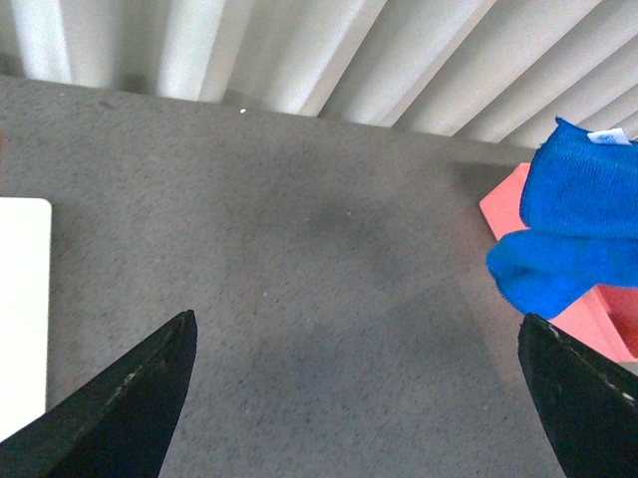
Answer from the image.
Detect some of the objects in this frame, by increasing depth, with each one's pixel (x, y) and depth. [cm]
- blue cloth: [575, 185]; 26.3 cm
- blue cloth: [542, 274]; 31.2 cm
- white board: [25, 223]; 35.9 cm

